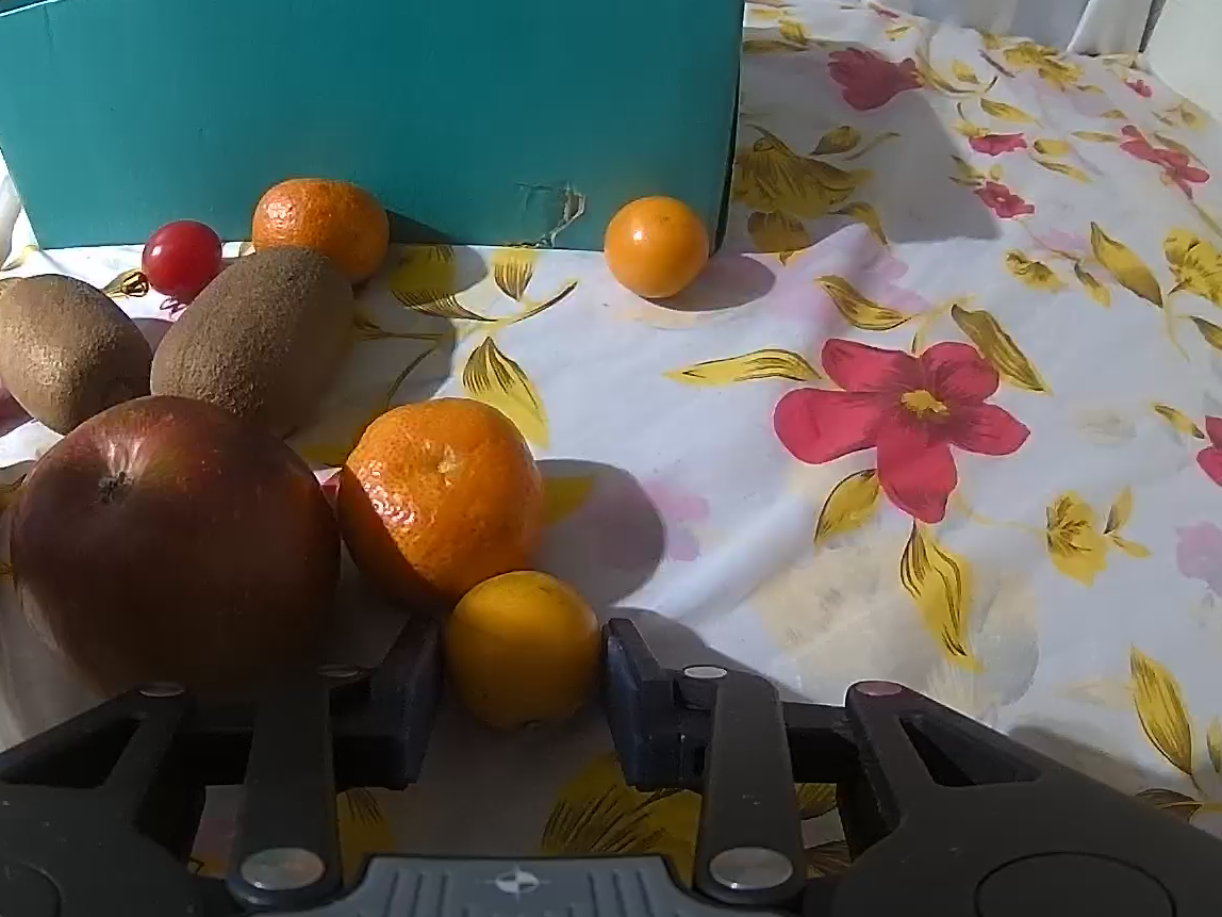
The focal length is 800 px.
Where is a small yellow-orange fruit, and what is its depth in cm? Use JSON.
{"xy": [524, 644], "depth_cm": 12.7}
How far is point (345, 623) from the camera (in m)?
0.17
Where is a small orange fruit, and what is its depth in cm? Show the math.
Position in the image: (657, 247)
Opposite edges: (619, 283), (692, 209)
Apparent span = √((692 - 619)² + (283 - 209)²) = 104 px
Physical span ≈ 3.2 cm
Distance from the camera = focal length · physical span / apparent span = 800 · 3.2 / 104 = 24.6 cm
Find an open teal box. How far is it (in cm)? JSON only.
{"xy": [359, 80], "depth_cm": 22.5}
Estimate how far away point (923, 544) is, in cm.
18.2
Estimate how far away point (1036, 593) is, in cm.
16.9
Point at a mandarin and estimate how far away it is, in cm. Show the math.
Position in the image: (441, 495)
Opposite edges: (347, 543), (531, 455)
Apparent span = √((531 - 347)² + (543 - 455)²) = 204 px
Physical span ≈ 4.3 cm
Distance from the camera = focal length · physical span / apparent span = 800 · 4.3 / 204 = 16.9 cm
